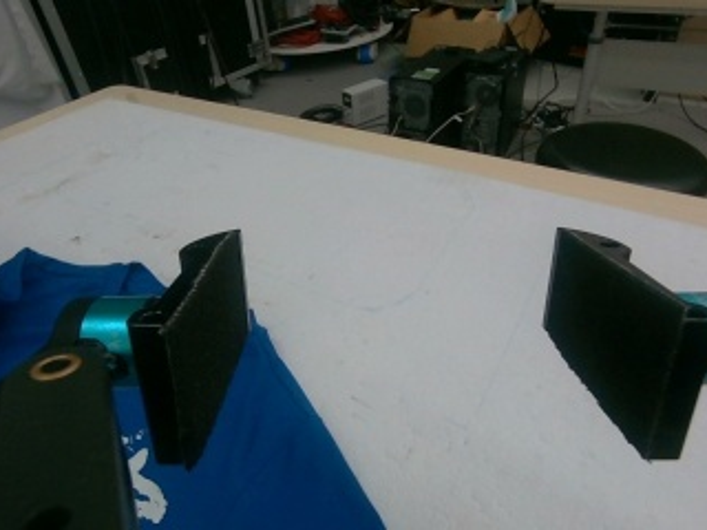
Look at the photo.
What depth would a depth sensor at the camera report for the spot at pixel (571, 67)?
235.6 cm.
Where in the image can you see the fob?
No fob in view.
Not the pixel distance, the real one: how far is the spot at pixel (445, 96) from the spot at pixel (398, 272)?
144.9 cm.
